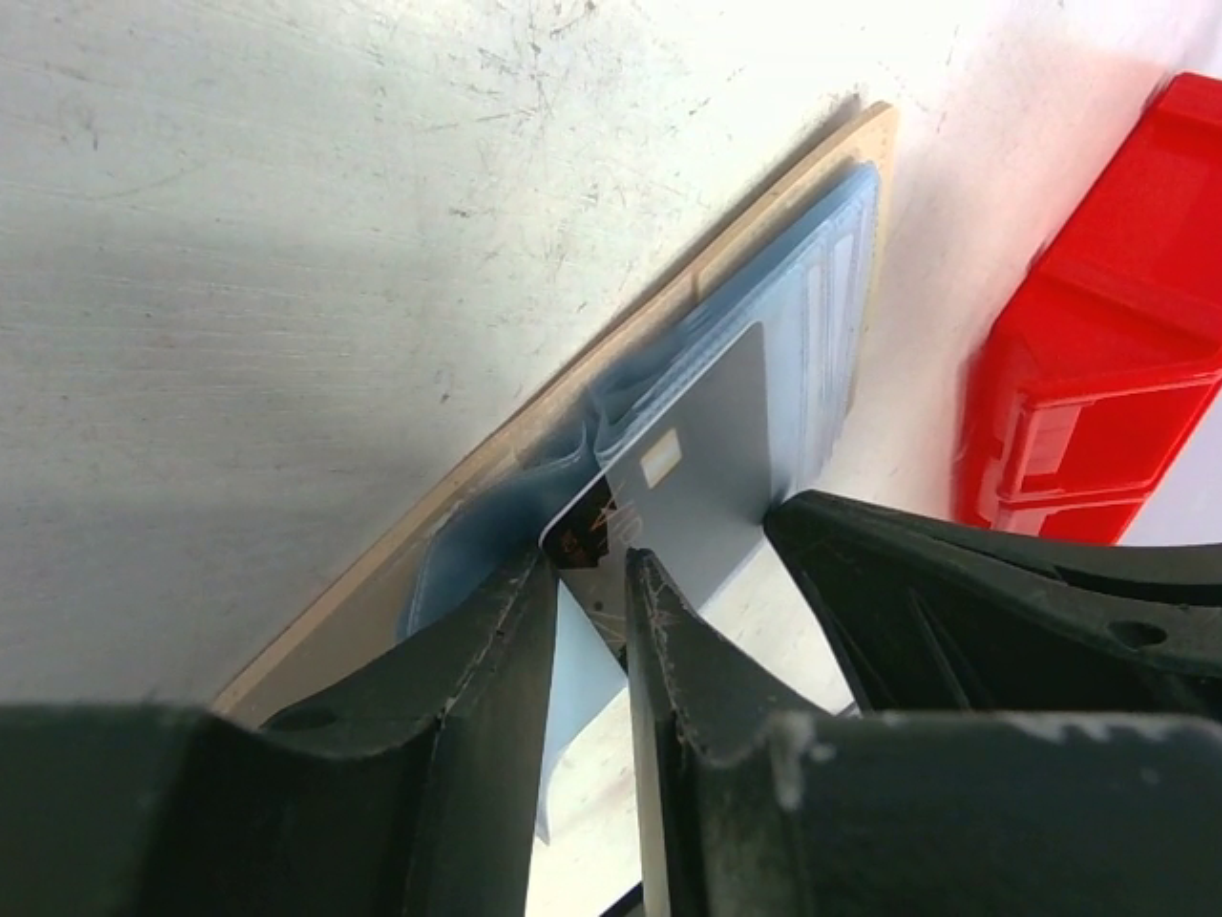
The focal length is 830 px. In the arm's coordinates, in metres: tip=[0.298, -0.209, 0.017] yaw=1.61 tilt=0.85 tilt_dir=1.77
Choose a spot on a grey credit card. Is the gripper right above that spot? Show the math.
Grey credit card: at (676, 501)
Where the gripper would land: (582, 560)
Offset right in the picture ~ 0.026 m
Offset up in the picture ~ -0.004 m
Picture right, in the arm's axes = (cos(yaw), sin(yaw)) = (cos(1.61), sin(1.61)) = (-0.039, 0.999)
Picture up, in the arm's axes = (-sin(yaw), cos(yaw)) = (-0.999, -0.039)
Move = offset right * picture right + offset up * picture up = 0.026 * (-0.039, 0.999) + (-0.004) * (-0.999, -0.039) = (0.003, 0.026) m
Goal = tip + move = (0.298, -0.209) + (0.003, 0.026) = (0.301, -0.183) m
Length of the move = sqrt(0.003**2 + 0.026**2) = 0.026 m
Lined up (within 0.02 m)? 0.026 >= 0.02, so no
